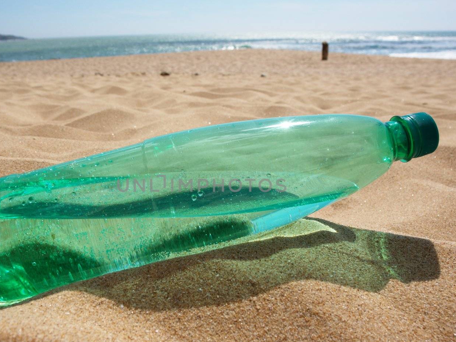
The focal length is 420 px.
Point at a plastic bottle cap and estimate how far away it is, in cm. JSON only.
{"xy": [419, 133], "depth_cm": 26.7}
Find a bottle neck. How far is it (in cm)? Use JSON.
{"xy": [399, 141], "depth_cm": 28.0}
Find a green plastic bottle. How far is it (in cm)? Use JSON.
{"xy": [167, 197], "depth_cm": 26.1}
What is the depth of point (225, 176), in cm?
26.9
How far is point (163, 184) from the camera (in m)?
0.264
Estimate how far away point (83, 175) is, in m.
0.259
